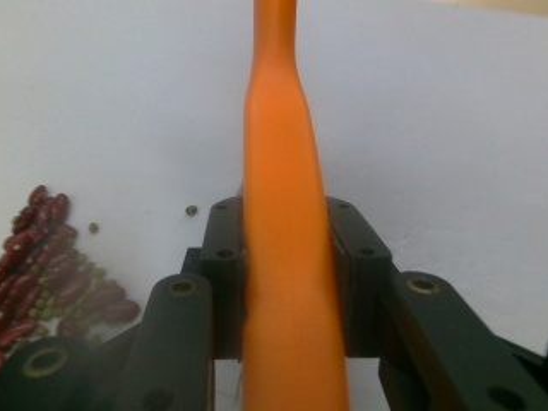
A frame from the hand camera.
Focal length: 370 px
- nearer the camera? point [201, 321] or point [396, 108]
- Looks like point [201, 321].
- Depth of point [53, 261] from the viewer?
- Looks like 0.158 m.
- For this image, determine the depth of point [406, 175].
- Roughly 0.198 m from the viewpoint.
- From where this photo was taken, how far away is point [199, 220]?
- I'd say 0.175 m.
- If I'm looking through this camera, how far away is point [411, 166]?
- Around 0.201 m.
